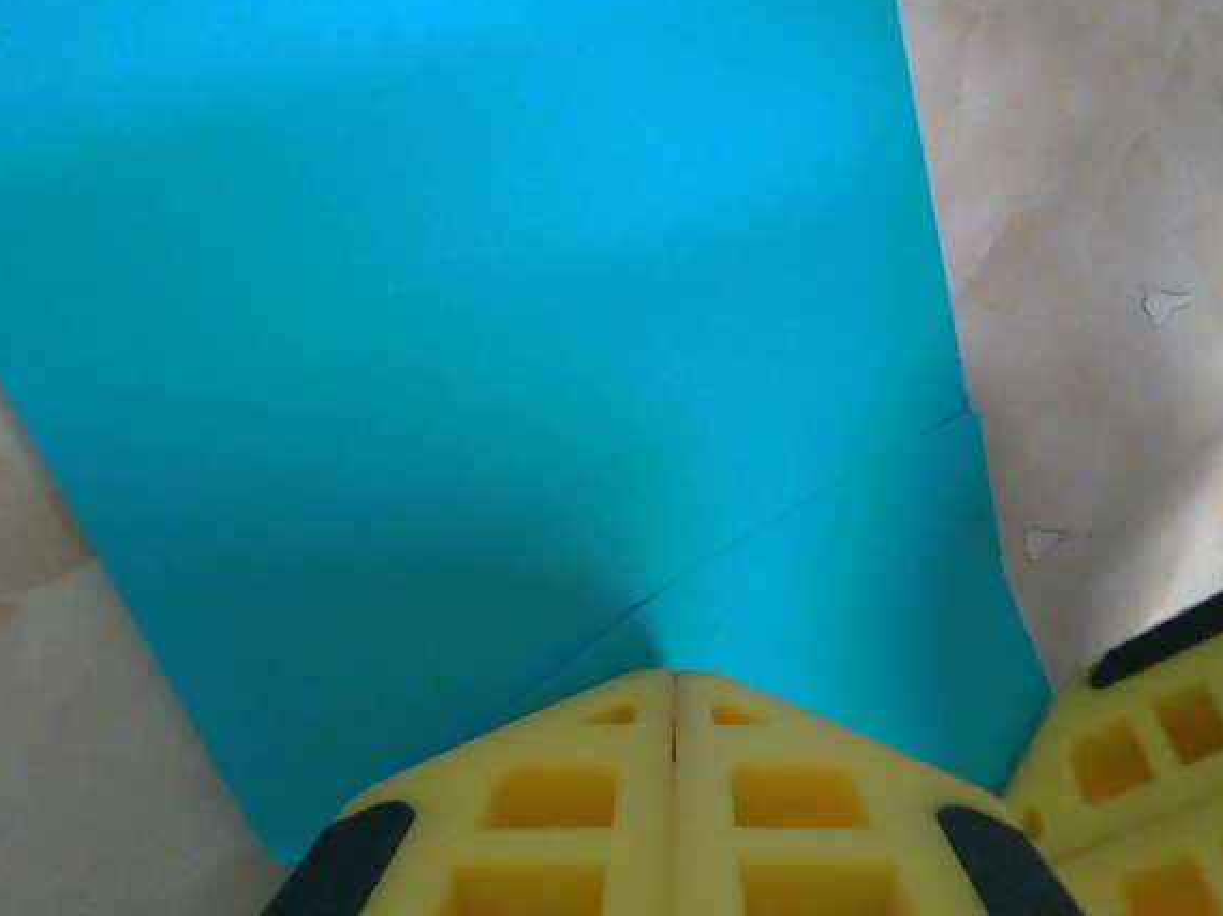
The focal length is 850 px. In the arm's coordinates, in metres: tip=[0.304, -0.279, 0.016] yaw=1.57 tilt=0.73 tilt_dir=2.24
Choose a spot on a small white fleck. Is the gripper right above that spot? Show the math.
Small white fleck: pixel (1159, 303)
Spot straight below the gripper: (662, 710)
Offset right in the image ≈ 0.107 m
Offset up in the image ≈ 0.052 m
Image right, in the arm's axes = (cos(yaw), sin(yaw)) = (cos(1.57), sin(1.57)) = (0.001, 1.000)
Image up, in the arm's axes = (-sin(yaw), cos(yaw)) = (-1.000, 0.001)
Move = offset right × image right + offset up × image up = 0.107 × (0.001, 1.000) + 0.052 × (-1.000, 0.001) = (-0.052, 0.107) m
Goal = tip + move = (0.304, -0.279) + (-0.052, 0.107) = (0.252, -0.172) m
Length of the move = √((-0.052)² + 0.107²) = 0.119 m
Lined up (within 0.02 m)? 0.119 ≥ 0.02, so no
